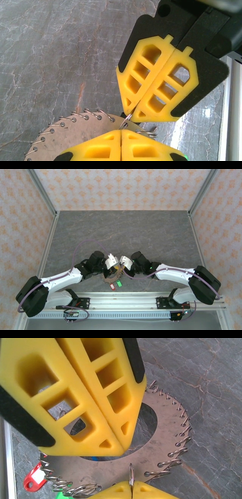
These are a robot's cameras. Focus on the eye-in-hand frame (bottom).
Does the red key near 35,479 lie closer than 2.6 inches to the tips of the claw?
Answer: nope
